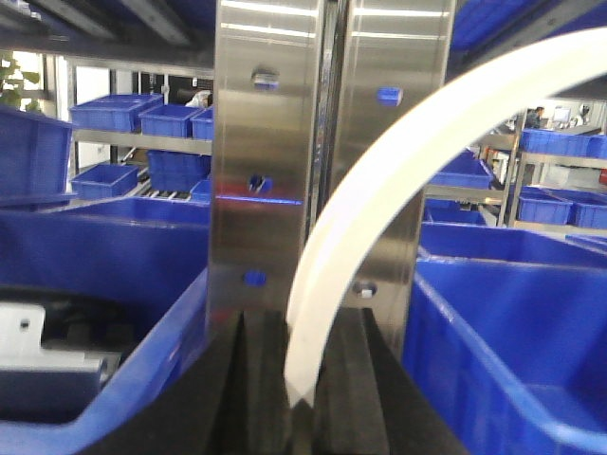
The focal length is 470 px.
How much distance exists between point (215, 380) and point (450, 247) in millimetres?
1003

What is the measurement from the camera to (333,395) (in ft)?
0.28

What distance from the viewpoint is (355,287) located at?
381 millimetres

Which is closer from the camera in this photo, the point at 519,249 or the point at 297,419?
the point at 297,419

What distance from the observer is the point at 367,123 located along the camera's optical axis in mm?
220

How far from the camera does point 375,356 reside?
0.10m

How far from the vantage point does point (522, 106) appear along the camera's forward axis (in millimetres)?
97

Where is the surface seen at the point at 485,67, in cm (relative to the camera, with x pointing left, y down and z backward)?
(-4.1, -3.0, -10.1)

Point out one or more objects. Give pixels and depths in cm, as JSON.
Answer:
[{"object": "blue bin", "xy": [512, 323], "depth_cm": 61.3}, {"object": "white curved PVC pipe", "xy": [394, 146], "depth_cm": 9.9}]

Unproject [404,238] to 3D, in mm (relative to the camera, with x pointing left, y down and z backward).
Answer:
(-56, 16, -235)

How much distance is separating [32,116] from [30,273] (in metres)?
0.33

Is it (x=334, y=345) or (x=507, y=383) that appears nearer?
(x=334, y=345)

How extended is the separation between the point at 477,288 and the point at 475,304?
0.072ft

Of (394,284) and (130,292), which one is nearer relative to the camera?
(394,284)

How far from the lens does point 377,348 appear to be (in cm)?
9.9

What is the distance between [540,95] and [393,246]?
0.15 m

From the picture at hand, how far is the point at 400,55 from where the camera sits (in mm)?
229

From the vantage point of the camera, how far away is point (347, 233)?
0.10 m
